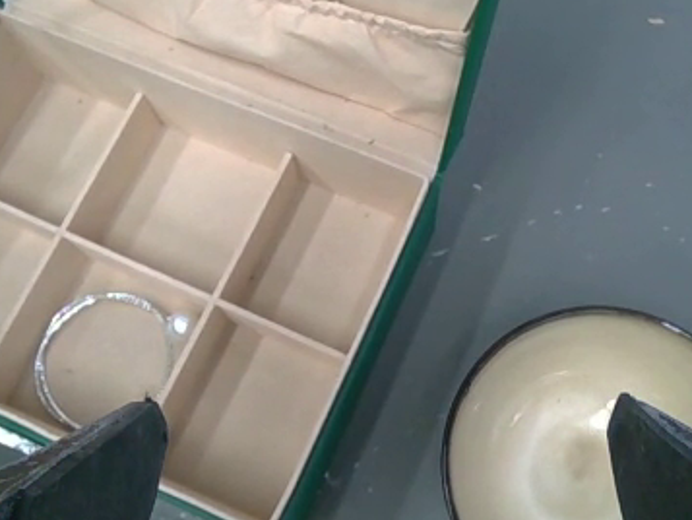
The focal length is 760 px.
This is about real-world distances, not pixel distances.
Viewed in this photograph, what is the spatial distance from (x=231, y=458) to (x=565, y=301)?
7.10 inches

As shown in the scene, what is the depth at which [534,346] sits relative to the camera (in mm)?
309

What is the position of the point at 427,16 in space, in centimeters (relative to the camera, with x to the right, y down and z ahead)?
(3.2, -9.4, 30.1)

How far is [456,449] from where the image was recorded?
0.30m

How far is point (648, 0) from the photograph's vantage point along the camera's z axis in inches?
17.04

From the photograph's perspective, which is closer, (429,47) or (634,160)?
(429,47)

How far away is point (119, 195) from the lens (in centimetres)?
39.6

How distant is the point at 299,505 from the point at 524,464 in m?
0.10

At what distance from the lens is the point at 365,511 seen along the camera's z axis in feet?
1.14

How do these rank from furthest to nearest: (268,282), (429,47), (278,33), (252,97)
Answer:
(268,282), (252,97), (278,33), (429,47)

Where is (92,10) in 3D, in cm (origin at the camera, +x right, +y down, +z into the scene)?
(-11.9, -11.6, 37.5)

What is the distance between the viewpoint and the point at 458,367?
36.8cm

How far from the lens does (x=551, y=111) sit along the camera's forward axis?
0.41 metres

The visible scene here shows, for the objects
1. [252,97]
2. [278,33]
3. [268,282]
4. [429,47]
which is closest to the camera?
[429,47]

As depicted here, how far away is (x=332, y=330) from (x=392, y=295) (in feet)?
0.15

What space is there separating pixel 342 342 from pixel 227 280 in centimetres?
6.3

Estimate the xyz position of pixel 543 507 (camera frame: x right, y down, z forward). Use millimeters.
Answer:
(89, 112, 330)

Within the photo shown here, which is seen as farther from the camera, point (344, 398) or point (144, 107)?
point (144, 107)

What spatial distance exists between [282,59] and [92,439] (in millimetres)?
247

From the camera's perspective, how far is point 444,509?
34.5 centimetres

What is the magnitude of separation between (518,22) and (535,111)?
2.24 inches

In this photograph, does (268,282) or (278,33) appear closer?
(278,33)

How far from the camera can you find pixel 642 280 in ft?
1.24
